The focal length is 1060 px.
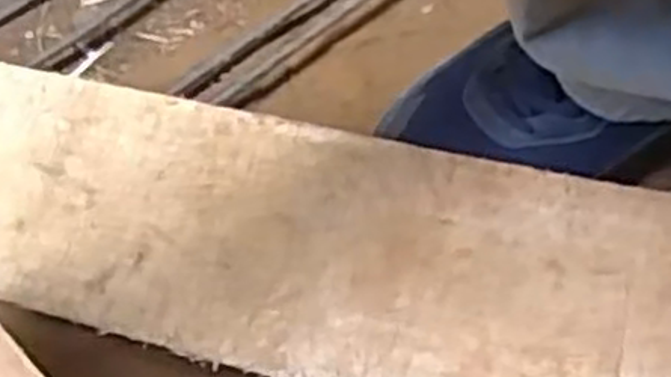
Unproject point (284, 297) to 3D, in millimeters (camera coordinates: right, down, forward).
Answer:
(-26, 54, 533)

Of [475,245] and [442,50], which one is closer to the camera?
[475,245]

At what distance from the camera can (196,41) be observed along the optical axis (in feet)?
2.125

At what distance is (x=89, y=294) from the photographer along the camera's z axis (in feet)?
1.795

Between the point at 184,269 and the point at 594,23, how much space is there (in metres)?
0.233

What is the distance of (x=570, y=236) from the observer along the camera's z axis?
1.703 ft

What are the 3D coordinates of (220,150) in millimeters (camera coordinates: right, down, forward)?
(-61, -21, 563)

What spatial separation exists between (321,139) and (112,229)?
0.122 m

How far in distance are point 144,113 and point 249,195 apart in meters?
0.079

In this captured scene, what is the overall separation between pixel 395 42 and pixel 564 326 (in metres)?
0.212

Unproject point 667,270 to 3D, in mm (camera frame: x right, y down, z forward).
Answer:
(148, 36, 505)

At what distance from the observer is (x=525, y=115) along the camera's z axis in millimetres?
537

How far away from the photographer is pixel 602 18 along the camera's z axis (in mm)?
462

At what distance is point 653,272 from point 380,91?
0.192m

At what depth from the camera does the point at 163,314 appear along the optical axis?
0.539m

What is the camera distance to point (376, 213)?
0.541 metres

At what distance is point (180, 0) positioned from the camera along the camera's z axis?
0.663 m

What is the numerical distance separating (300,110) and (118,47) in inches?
4.93

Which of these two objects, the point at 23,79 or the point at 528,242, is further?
the point at 23,79

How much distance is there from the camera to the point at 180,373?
1.832ft

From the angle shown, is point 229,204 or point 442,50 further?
point 442,50
